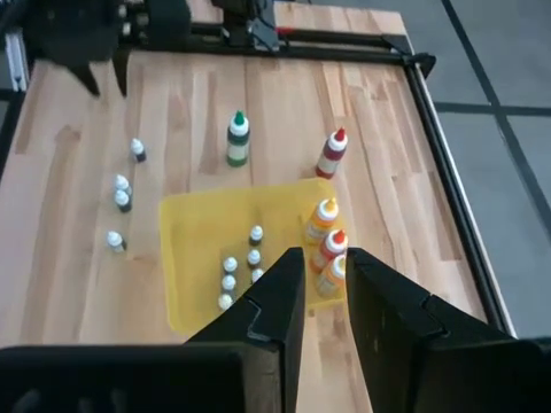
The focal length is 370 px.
distance from the spot at pixel column 123, row 330 to the spot at pixel column 276, row 313 (cm) ... 49.6
further back: the spot at pixel column 540, row 154 or the spot at pixel column 156, row 54 ... spot at pixel column 540, row 154
greater camera distance (the spot at pixel column 290, row 207, the spot at pixel column 313, row 326) ... spot at pixel column 290, row 207
Euclidean distance the spot at pixel column 290, row 207 to the spot at pixel column 403, row 313 (cm) ... 54.8
the spot at pixel column 276, row 313 depth (from camera) (cm) ... 6.7
farther one between the spot at pixel column 123, row 330 and the spot at pixel column 403, row 313 ... spot at pixel column 123, row 330
